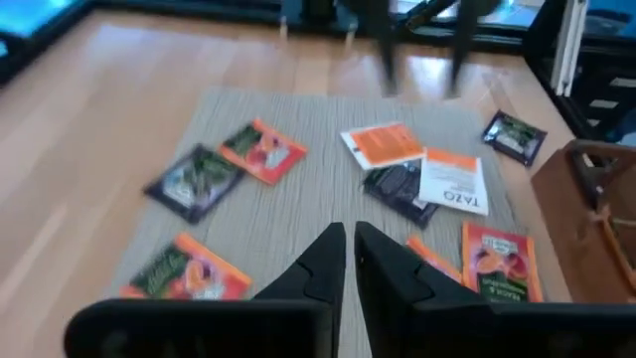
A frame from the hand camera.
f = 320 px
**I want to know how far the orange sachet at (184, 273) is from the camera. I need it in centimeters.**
About 25.1 cm.

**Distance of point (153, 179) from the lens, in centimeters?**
About 31.0 cm.

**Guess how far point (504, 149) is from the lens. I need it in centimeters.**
About 37.2 cm.

